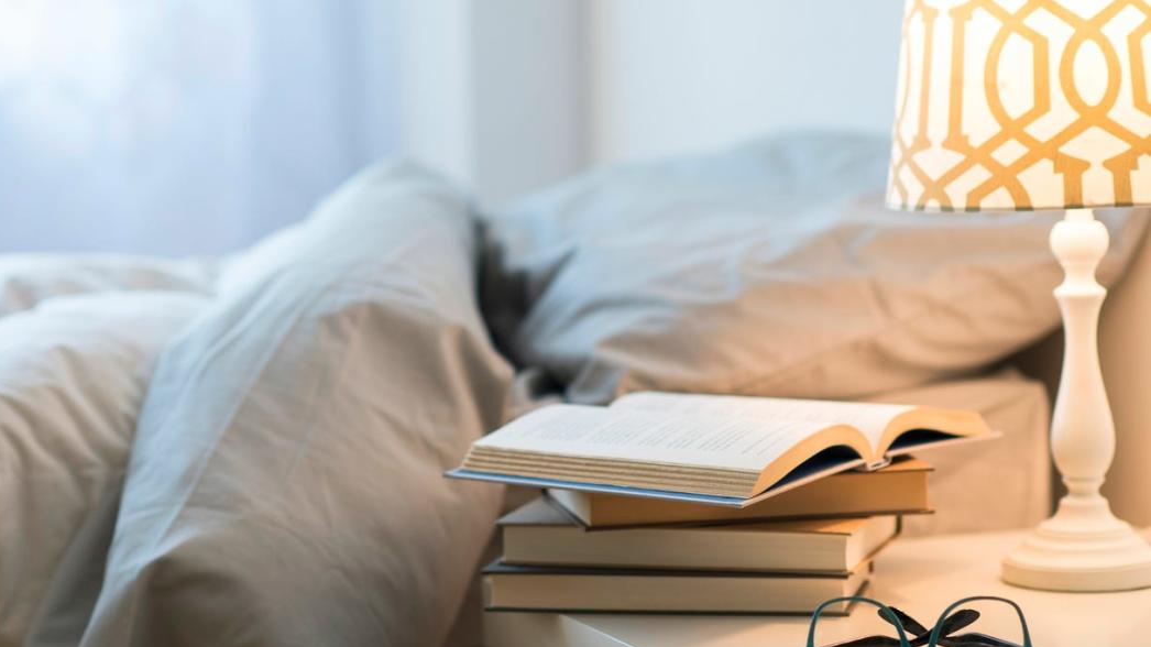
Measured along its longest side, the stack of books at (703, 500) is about 0.32m.
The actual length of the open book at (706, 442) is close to 0.34m.
